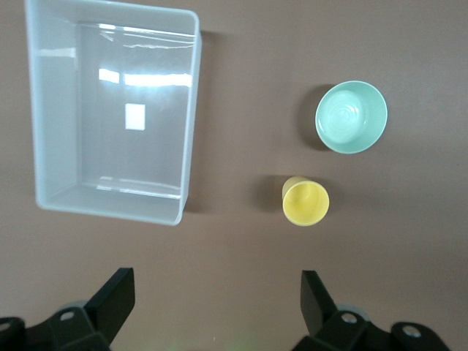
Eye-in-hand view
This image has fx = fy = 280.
<question>Can I get the width of the bowl at (352,113)?</question>
<answer>4.5 inches</answer>
<question>Find the depth of the bowl at (352,113).</question>
<answer>20.1 inches</answer>
<question>What distance is there between the bowl at (352,113) and the cup at (306,201)?</question>
<answer>7.2 inches</answer>
